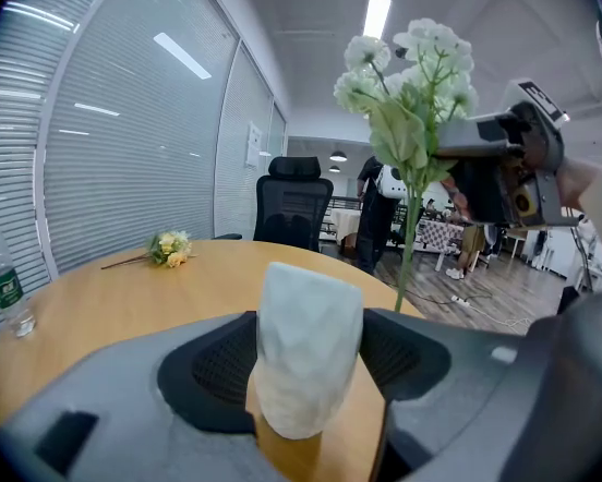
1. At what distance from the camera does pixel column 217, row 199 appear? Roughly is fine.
Roughly 1265 mm
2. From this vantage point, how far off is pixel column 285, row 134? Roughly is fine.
Roughly 2775 mm
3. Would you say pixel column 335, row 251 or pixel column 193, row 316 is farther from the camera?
Pixel column 335, row 251
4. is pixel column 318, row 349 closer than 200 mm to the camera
Yep
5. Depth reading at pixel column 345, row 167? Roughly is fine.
Roughly 3931 mm
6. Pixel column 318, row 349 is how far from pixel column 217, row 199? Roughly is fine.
Roughly 1438 mm
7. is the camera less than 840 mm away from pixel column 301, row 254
Yep
